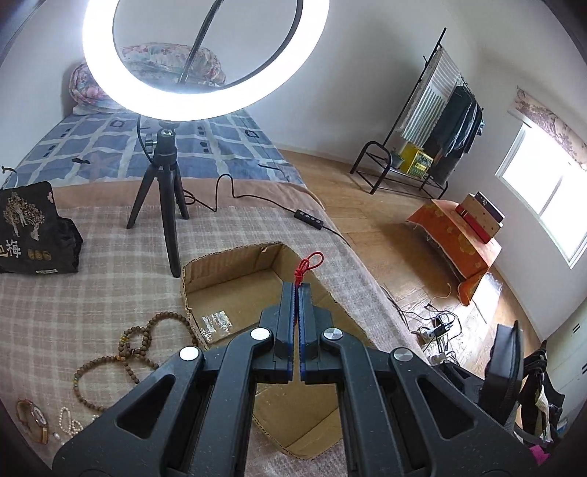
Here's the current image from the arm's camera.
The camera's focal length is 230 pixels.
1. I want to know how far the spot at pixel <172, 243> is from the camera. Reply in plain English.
The z-distance from the camera to the spot at pixel <172, 243> is 29.0 centimeters.
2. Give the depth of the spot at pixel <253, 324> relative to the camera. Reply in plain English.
Seen from the camera, the spot at pixel <253, 324> lies at a depth of 28.4 centimeters.
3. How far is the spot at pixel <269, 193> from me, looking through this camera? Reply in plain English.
From the viewpoint of this photo, the spot at pixel <269, 193> is 55.5 centimeters away.
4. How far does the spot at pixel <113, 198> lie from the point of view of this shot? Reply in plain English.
Measured from the camera, the spot at pixel <113, 198> is 34.1 centimeters away.
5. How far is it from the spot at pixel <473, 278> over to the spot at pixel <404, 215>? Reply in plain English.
The straight-line distance between the spot at pixel <473, 278> and the spot at pixel <404, 215> is 81.3 centimeters.
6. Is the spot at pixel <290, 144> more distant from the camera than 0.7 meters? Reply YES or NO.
YES
